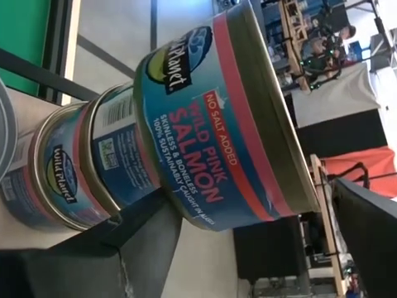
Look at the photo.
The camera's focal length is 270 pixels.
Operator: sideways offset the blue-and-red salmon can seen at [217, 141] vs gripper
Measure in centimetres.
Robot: 1.8 cm left
